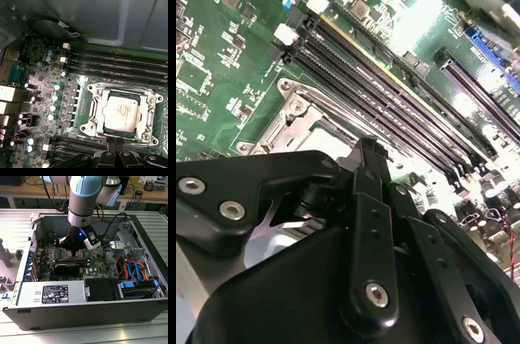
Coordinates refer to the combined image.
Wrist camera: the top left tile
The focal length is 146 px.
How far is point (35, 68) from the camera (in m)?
0.214
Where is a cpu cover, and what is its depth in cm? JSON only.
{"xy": [149, 108], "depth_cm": 18.7}
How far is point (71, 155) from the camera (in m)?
0.189
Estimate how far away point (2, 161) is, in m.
0.190
